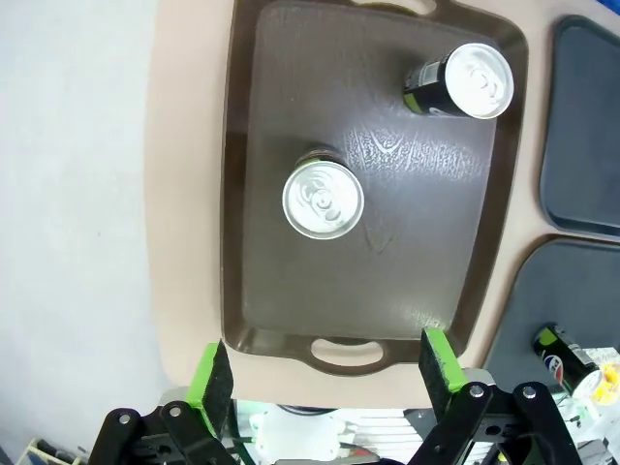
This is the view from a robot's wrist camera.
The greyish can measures 53 mm across.
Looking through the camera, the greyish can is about 225 mm away.
